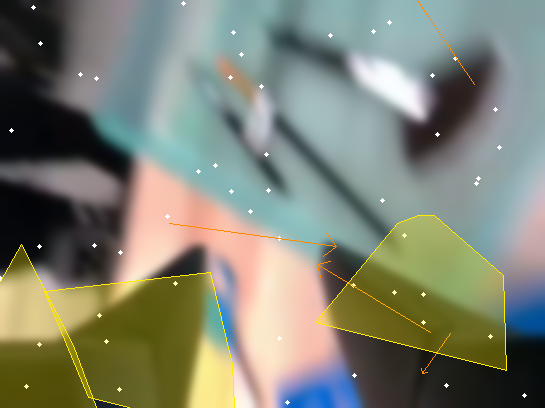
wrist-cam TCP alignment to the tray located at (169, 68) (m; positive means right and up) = [-0.06, +0.05]
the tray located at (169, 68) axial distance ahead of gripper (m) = 0.22
